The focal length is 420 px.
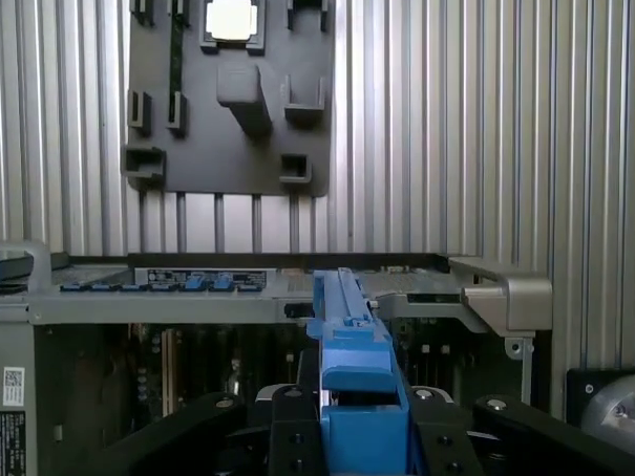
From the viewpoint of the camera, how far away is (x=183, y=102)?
1.328 ft

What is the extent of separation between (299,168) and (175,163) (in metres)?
0.128

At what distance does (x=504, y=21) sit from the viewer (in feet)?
1.457

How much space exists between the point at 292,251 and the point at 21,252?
0.233m

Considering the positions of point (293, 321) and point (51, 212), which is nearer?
point (293, 321)

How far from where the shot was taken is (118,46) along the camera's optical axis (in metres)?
0.421

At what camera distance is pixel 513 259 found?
0.442 metres

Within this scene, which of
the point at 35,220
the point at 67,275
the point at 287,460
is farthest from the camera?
the point at 35,220

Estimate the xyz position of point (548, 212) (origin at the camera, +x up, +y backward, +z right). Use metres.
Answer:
(0.027, -0.445, 0.247)

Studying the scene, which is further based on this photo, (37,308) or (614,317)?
(614,317)

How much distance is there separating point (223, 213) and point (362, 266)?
153 millimetres

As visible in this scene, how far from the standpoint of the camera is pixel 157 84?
413 mm

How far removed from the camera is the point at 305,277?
36.6 cm

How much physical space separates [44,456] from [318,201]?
307 mm

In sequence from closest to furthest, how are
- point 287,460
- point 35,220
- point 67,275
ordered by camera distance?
point 287,460, point 67,275, point 35,220

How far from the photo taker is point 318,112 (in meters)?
0.396

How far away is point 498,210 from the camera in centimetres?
44.2

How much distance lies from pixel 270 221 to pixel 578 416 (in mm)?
405

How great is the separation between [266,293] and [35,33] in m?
0.377

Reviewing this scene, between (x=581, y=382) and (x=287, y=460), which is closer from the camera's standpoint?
(x=287, y=460)

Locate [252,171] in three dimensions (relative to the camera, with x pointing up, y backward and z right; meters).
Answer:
(0.068, -0.425, -0.067)

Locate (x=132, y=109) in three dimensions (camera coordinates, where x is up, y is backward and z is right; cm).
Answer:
(12.3, -39.3, -17.7)

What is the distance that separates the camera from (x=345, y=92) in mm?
434
